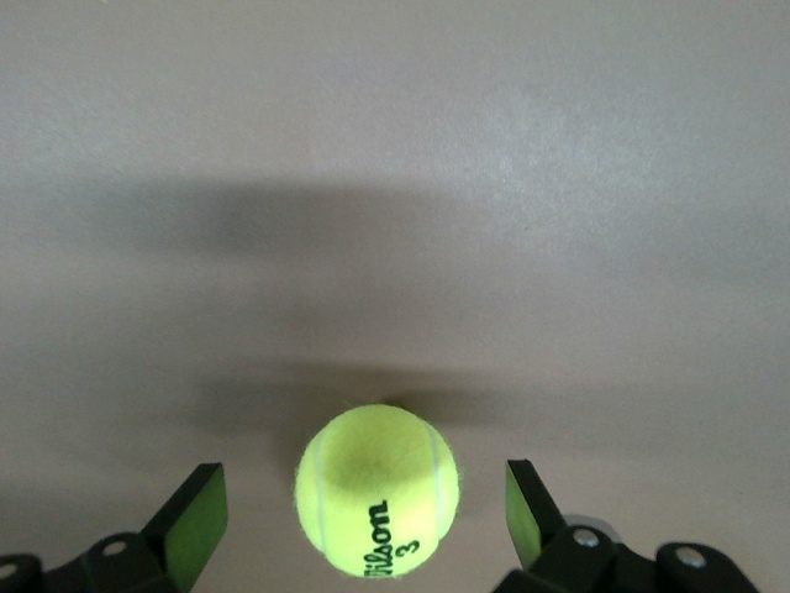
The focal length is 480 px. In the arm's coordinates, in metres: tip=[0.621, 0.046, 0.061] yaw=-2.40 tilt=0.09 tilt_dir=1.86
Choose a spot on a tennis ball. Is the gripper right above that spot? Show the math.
Tennis ball: pixel (377, 489)
Where the gripper would land: (371, 442)
Offset right in the image ≈ 0.003 m
Offset up in the image ≈ -0.013 m
Image right, in the arm's axes = (cos(yaw), sin(yaw)) = (cos(-2.40), sin(-2.40)) = (-0.737, -0.675)
Image up, in the arm's axes = (-sin(yaw), cos(yaw)) = (0.675, -0.737)
Move = offset right * image right + offset up * image up = 0.003 * (-0.737, -0.675) + (-0.013) * (0.675, -0.737) = (-0.011, 0.008) m
New position = tip + move = (0.621, 0.046) + (-0.011, 0.008) = (0.610, 0.054) m
Distance to move = sqrt((-0.011)^2 + 0.008^2) = 0.014 m
Lined up (within 0.02 m)? 0.014 < 0.02, so yes
